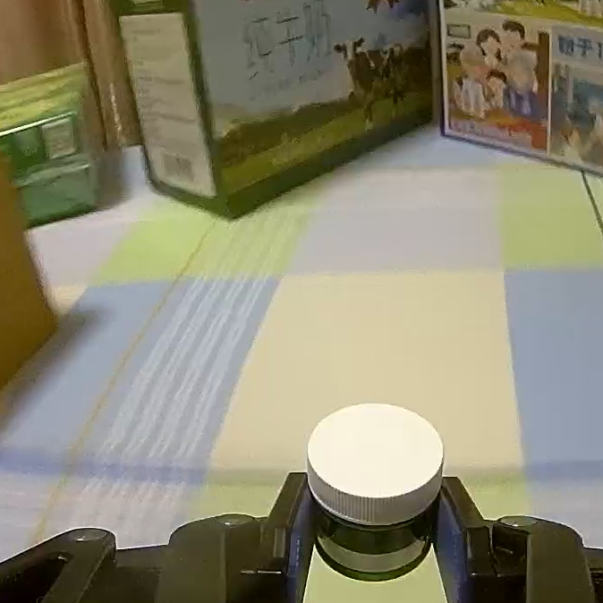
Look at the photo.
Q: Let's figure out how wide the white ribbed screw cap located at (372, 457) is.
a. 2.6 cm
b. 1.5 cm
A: a
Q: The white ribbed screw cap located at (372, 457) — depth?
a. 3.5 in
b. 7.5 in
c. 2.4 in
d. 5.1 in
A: d
